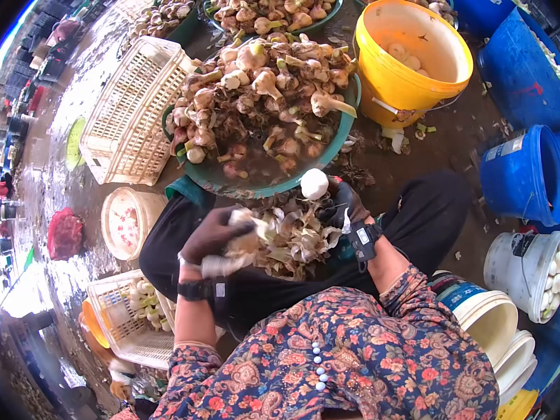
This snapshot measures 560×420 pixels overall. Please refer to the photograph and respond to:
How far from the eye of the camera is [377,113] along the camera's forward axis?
64.3cm

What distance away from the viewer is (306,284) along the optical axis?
1.387ft

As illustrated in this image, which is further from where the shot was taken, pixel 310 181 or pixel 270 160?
pixel 270 160

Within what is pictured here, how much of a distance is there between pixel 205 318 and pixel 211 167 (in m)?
0.44

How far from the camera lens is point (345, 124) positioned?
0.52 metres

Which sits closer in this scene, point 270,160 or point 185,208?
point 185,208

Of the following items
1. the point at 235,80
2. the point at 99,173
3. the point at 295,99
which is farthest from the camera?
the point at 99,173

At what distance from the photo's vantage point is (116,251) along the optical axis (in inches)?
24.69

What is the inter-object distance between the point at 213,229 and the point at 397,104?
538 mm

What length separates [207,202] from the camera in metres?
0.59

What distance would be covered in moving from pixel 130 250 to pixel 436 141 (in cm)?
123.4

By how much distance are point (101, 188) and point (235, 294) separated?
128.8 centimetres

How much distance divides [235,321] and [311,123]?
52.8 cm

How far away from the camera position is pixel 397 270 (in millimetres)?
325

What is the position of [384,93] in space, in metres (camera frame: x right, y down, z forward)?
(0.265, -0.302, 0.449)

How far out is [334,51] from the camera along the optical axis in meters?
0.43

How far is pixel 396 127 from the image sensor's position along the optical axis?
0.63m

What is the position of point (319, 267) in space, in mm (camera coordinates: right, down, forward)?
(133, 194, 704)

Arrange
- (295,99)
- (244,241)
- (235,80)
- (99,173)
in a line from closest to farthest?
1. (244,241)
2. (235,80)
3. (295,99)
4. (99,173)

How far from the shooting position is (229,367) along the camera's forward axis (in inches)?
7.28

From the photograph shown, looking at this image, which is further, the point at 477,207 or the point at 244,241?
the point at 477,207

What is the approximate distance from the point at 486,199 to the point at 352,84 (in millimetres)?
549

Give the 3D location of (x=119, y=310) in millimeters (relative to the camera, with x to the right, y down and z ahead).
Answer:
(-786, 483, 747)
